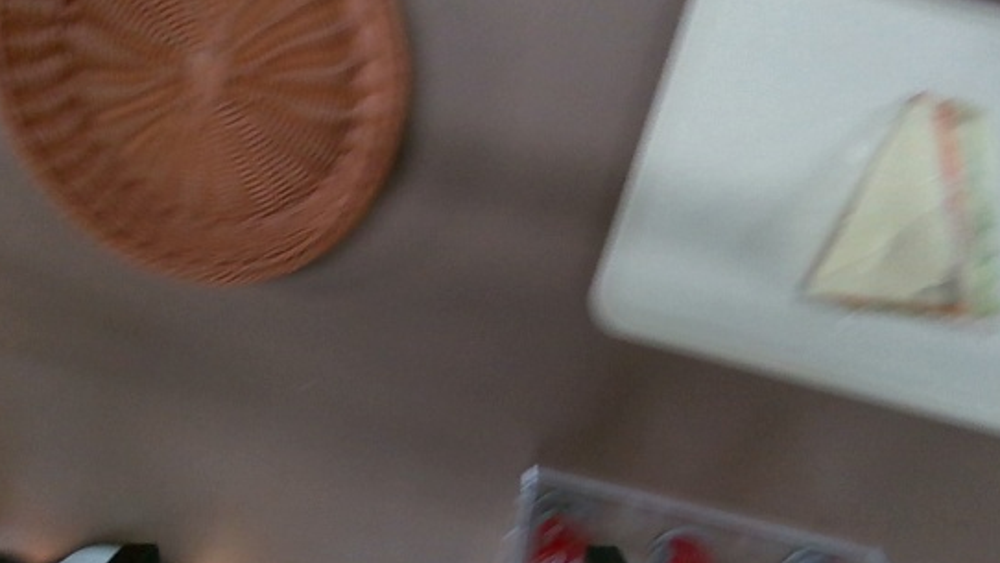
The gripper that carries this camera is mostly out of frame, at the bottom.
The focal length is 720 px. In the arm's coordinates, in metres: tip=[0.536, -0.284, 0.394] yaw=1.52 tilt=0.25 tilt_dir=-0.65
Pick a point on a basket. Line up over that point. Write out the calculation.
Basket: pixel (198, 58)
Going straight down, the gripper lands at: (487, 204)
Offset right in the picture ≈ -0.206 m
Offset up in the picture ≈ 0.104 m
Picture right, in the arm's axes = (cos(yaw), sin(yaw)) = (cos(1.52), sin(1.52)) = (0.051, 0.999)
Picture up, in the arm's axes = (-sin(yaw), cos(yaw)) = (-0.999, 0.051)
Move = offset right × picture right + offset up × picture up = -0.206 × (0.051, 0.999) + 0.104 × (-0.999, 0.051) = (-0.114, -0.200) m
Target = tip + move = (0.536, -0.284) + (-0.114, -0.200) = (0.422, -0.484) m
Distance to move = √((-0.114)² + (-0.200)²) = 0.230 m
Lined up before the move (within 0.02 m)? 0.230 ≥ 0.02, so no
